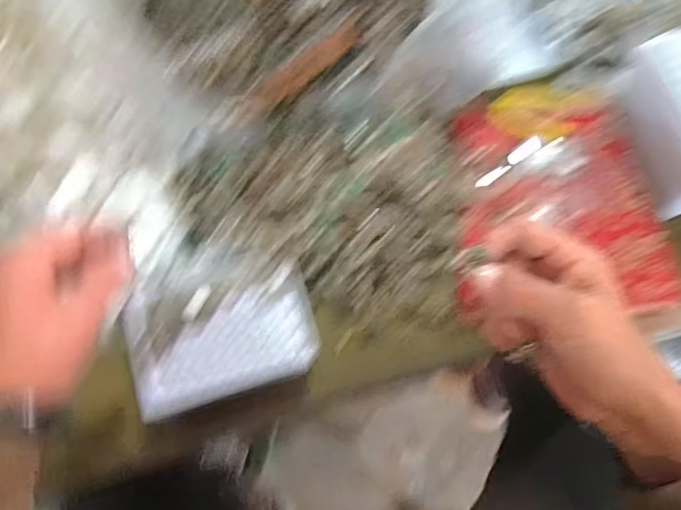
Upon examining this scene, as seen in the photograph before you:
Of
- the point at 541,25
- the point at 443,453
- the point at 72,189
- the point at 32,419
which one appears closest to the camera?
the point at 32,419

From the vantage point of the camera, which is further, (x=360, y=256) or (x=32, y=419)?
(x=360, y=256)

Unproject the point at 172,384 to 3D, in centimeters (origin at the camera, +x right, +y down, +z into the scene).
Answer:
(-12.8, 9.8, 40.3)

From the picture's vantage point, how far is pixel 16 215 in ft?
1.46

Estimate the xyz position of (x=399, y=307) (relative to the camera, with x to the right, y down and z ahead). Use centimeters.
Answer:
(4.9, 4.3, 44.2)

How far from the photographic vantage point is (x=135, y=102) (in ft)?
1.49

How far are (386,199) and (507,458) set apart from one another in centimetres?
30.7

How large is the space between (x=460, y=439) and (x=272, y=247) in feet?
2.51

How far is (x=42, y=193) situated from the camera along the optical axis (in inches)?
16.70

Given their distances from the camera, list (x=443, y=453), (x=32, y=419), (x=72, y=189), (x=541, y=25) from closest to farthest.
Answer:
(x=32, y=419), (x=72, y=189), (x=541, y=25), (x=443, y=453)

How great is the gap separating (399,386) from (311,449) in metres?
0.27

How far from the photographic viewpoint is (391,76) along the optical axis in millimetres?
444

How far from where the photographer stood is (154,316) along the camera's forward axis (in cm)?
41.5

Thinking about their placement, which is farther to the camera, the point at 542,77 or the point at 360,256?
the point at 542,77

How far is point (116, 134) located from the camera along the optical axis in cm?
45.1

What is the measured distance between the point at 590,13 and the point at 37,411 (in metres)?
0.55

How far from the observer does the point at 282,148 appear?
461 millimetres

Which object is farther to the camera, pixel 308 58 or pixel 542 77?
pixel 542 77

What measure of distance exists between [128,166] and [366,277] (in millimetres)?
222

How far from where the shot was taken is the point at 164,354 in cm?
40.9

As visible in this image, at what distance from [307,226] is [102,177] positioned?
176 mm

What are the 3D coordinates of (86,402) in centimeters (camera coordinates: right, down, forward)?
(-19.5, 11.3, 40.8)

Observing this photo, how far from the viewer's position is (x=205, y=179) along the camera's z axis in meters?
0.46
